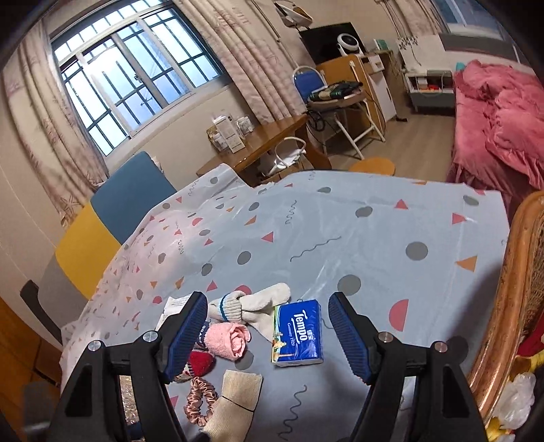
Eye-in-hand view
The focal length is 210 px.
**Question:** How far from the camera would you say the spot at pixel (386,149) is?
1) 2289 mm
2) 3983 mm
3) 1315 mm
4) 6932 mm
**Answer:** 3

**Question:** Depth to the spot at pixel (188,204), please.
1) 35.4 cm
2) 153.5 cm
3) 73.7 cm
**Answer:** 3

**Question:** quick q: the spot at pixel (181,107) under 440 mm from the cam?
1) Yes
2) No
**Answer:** 2

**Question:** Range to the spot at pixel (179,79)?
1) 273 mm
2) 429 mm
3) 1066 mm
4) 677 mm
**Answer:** 3

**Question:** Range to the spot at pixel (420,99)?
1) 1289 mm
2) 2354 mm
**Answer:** 1

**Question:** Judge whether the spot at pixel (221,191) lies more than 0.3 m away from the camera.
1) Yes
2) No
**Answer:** 1

